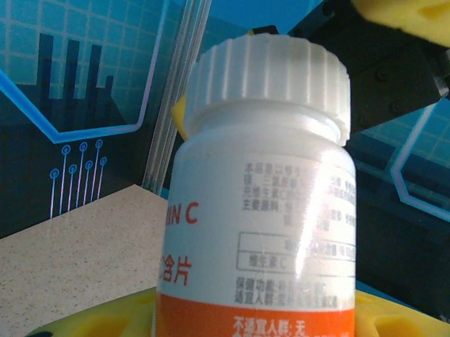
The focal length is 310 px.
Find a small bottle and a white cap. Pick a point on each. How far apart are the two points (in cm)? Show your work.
Small bottle: pixel (255, 301), depth ~ 4.9 cm
White cap: pixel (284, 69), depth ~ 6.0 cm
Offset across the image ~ 4.2 cm
Depth offset = 6.0 - 4.9 = 1.1 cm
Total distance = sqrt(offset across the image**2 + depth offset**2) = sqrt(4.2**2 + 1.1**2) = 4.3 cm
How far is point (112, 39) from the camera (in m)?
0.49
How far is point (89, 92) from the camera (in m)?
0.50
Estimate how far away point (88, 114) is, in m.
0.51
